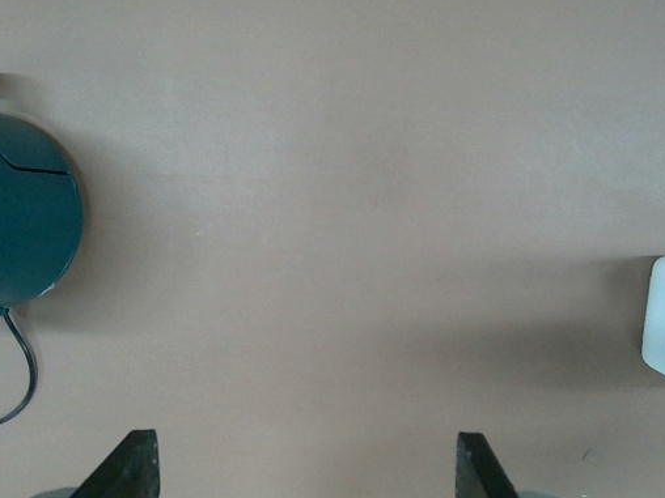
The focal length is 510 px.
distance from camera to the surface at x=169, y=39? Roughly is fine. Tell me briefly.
0.60 m from the camera.
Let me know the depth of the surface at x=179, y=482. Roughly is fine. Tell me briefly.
Approximately 0.64 m.
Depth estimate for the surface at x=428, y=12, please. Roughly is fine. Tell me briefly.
Close to 0.60 m.
